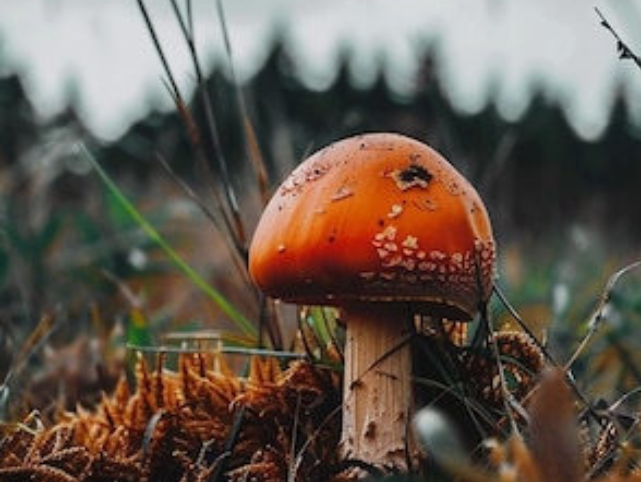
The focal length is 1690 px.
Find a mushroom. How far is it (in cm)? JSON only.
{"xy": [376, 269], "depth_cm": 51.9}
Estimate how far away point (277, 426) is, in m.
0.56
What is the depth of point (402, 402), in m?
0.55
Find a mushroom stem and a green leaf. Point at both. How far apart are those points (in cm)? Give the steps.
Mushroom stem: at (378, 387), depth ≈ 55.0 cm
Green leaf: at (171, 251), depth ≈ 59.3 cm
Offset across the image ≈ 8.4 cm
Depth offset = 59.3 - 55.0 = 4.3 cm
Total distance = √(offset across the image² + depth offset²) = √(8.4² + 4.3²) = 9.4 cm
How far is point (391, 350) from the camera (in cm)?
54.4
